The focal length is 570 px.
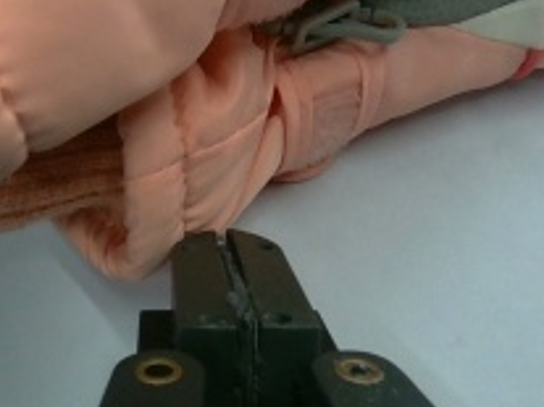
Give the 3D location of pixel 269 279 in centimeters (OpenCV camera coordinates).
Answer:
(-0.1, 1.2, 8.8)

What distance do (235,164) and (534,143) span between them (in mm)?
81

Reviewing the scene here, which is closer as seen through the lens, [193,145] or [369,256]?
[193,145]

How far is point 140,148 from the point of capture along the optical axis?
0.098 meters

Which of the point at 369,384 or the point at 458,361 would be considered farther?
the point at 458,361

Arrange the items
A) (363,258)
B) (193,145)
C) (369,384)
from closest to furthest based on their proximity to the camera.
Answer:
(369,384)
(193,145)
(363,258)

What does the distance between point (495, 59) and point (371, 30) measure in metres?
0.034

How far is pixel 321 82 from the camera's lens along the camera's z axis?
0.127 metres

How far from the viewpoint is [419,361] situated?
0.123 meters

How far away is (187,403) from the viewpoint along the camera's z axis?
62 mm

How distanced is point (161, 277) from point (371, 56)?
2.66 inches

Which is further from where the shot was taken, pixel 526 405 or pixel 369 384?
pixel 526 405

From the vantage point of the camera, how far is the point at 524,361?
122mm

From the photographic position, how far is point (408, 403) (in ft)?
0.217

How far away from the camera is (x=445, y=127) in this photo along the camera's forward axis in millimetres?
160

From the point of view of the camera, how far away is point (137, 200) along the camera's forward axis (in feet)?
0.339

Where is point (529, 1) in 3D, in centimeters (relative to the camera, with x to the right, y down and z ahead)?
(5.4, -4.3, 13.7)

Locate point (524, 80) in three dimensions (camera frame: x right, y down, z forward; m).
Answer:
(0.066, -0.032, 0.168)

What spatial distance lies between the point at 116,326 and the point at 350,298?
0.175 feet

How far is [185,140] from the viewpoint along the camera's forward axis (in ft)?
0.340

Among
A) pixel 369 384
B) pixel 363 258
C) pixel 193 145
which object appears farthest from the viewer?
pixel 363 258
